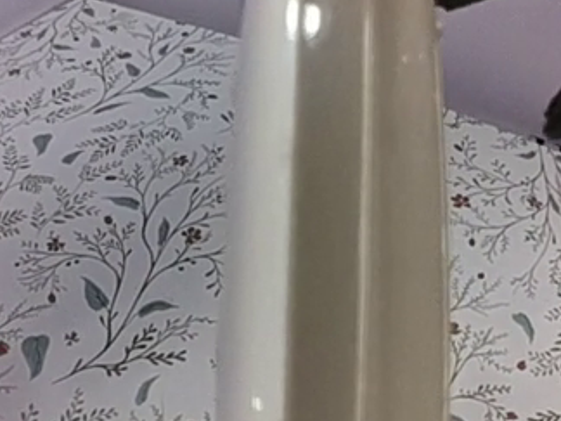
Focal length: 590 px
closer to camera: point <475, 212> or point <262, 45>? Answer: point <262, 45>
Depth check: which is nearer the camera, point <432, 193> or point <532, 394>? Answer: point <432, 193>
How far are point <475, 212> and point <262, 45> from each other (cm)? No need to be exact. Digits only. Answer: 48
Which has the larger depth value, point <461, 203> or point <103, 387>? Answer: point <461, 203>
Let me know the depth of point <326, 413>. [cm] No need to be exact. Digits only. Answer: 4
